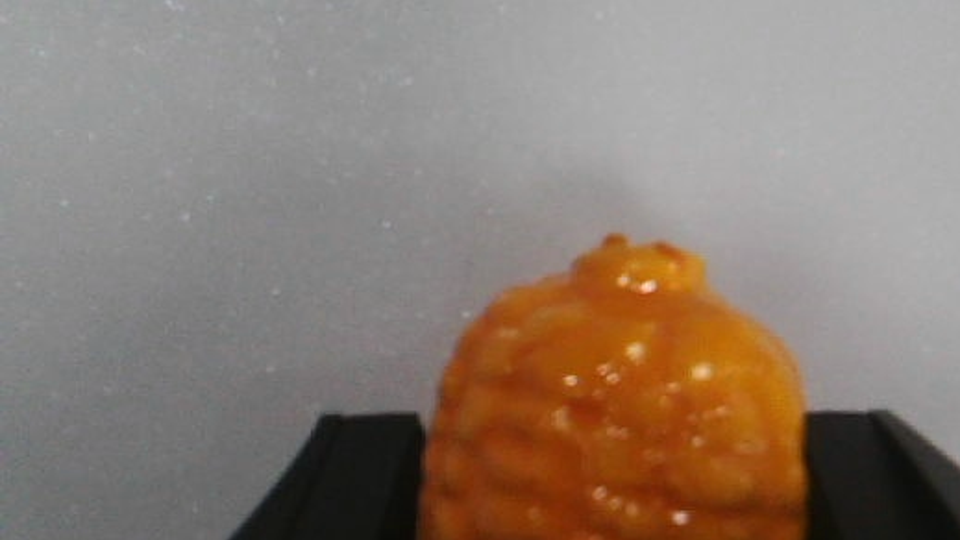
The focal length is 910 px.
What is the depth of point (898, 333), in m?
0.14
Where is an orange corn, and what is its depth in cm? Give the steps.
Pixel: (615, 503)
Edge pixels: (426, 470), (805, 470)
Size in the image = 805 − 426 = 379 px
Physical size ≈ 4.0 cm
Distance = focal length × physical size / size in the image = 910 × 4.0 / 379 = 9.6 cm
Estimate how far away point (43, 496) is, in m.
0.13
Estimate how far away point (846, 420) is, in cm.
10.8
